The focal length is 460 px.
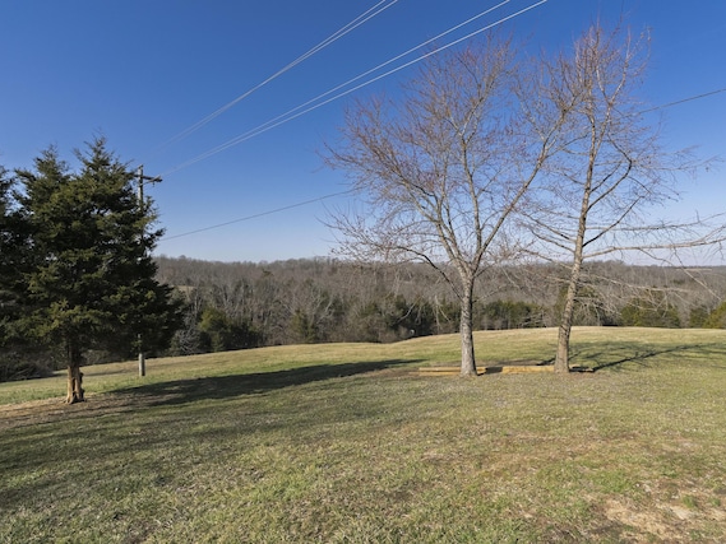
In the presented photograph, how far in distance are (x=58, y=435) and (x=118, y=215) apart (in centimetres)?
553

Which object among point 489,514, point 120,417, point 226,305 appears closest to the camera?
point 489,514

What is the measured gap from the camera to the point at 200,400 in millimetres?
11604

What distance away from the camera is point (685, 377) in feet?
38.6

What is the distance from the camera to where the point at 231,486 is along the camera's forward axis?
459 centimetres

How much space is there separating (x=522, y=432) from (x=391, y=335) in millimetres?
52099

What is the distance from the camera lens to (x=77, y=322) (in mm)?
10273

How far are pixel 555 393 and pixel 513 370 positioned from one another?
3.91 m

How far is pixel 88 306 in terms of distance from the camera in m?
10.9

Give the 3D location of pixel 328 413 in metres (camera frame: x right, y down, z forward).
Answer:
(-0.65, 2.66, 8.57)

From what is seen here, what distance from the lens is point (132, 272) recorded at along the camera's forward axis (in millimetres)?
11689

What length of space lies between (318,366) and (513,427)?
13531 millimetres

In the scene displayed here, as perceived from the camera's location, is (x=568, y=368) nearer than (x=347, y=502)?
No

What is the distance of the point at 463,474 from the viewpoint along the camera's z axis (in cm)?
465

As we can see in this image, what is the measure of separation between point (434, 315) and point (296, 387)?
440 centimetres

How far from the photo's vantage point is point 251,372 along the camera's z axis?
59.9 ft

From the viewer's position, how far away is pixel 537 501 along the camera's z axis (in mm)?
3945

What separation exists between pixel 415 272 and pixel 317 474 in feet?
26.7

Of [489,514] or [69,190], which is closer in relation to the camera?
[489,514]

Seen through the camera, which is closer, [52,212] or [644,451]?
[644,451]

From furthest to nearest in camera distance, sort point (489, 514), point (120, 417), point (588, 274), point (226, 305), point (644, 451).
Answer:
point (226, 305) > point (588, 274) > point (120, 417) > point (644, 451) > point (489, 514)

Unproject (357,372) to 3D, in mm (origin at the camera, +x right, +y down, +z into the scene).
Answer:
(-179, 3483, 15756)

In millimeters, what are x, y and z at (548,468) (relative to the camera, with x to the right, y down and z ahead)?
(1878, 1998, 4675)
